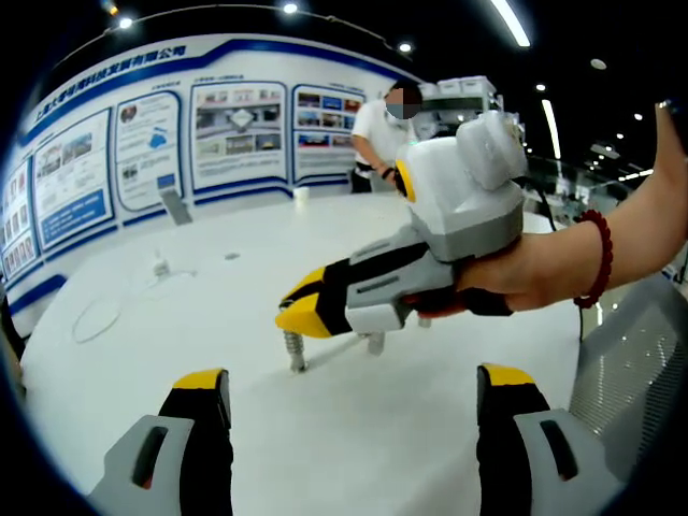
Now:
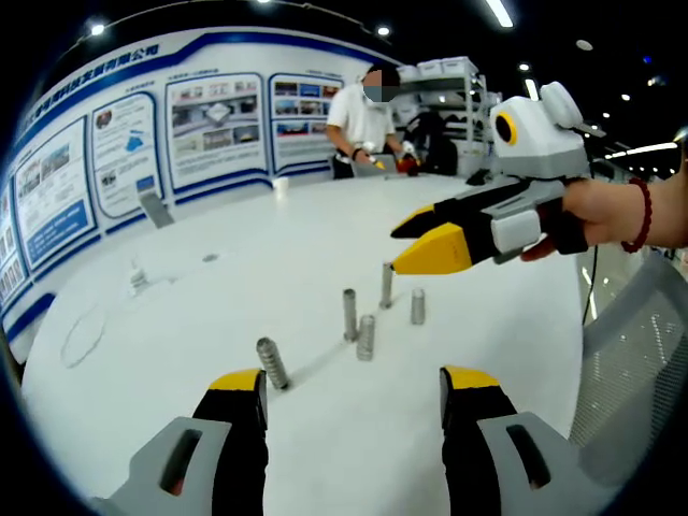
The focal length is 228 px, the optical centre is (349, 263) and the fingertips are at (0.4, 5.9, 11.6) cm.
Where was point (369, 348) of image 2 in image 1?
[380, 343]
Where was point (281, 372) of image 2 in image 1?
[300, 354]
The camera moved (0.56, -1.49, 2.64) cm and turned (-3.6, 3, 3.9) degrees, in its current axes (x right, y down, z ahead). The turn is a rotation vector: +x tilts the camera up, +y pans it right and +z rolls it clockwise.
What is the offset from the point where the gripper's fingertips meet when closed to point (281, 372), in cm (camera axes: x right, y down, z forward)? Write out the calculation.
Match in image 1: (300, 354)
Lens distortion: too large to triangulate
Depth ≈ 16.5 cm
Right of the camera ≈ -5.5 cm
Down from the camera ≈ 8.9 cm
From the fingertips = (right, down, depth) - fingertips = (-5.5, 8.9, 16.5) - (0.4, 5.9, 11.6) = (-5.9, 3.0, 4.9) cm
Would closing now pinch that exact spot? no
